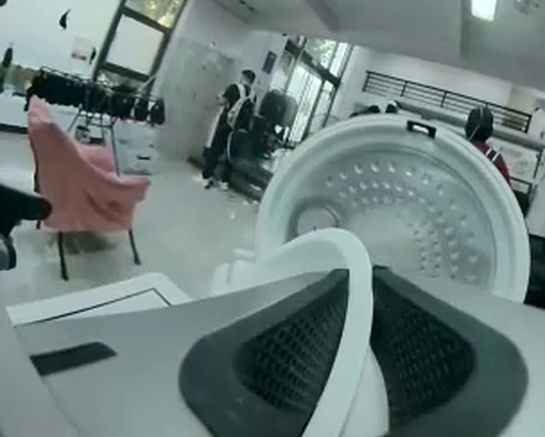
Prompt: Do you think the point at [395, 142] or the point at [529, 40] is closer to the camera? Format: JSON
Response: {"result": "point at [395, 142]"}

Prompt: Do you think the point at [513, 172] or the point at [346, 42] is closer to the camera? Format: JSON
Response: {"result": "point at [513, 172]"}

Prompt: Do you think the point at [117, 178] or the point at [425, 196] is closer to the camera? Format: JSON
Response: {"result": "point at [425, 196]"}

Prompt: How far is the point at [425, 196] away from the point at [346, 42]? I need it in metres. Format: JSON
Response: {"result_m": 4.19}

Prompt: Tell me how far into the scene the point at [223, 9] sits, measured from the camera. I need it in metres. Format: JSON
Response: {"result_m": 3.92}

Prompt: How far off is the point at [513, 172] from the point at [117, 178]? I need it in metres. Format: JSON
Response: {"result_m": 3.78}

